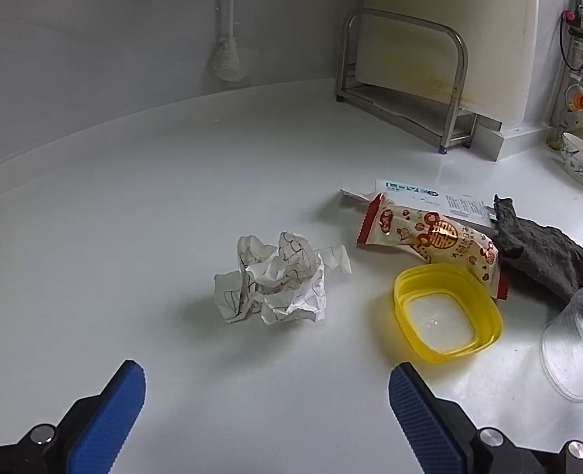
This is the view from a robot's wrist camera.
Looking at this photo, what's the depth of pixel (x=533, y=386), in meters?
0.172 m
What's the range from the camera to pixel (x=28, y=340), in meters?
0.174 m
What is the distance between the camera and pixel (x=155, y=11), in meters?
0.326 m
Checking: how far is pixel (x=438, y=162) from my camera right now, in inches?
15.7 in
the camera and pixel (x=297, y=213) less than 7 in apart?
No
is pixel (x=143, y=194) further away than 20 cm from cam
Yes
